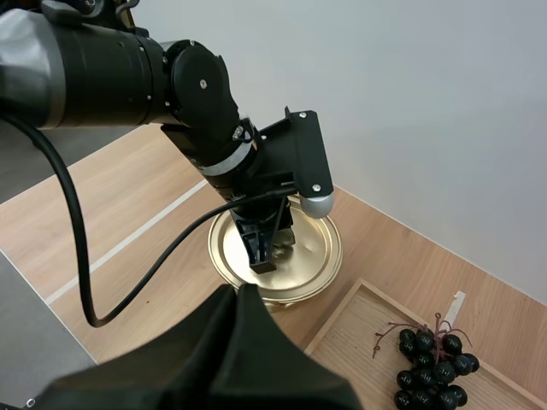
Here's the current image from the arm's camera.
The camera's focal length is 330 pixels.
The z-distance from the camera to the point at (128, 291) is 46.5 centimeters.
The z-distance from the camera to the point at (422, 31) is 35.8 centimeters.
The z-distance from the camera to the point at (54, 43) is 17.2 centimeters.
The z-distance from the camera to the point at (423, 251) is 52.7 centimeters.
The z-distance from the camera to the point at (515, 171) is 38.7 centimeters.
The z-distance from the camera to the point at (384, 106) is 44.5 centimeters.
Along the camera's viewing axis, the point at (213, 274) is 48.8 centimeters out.
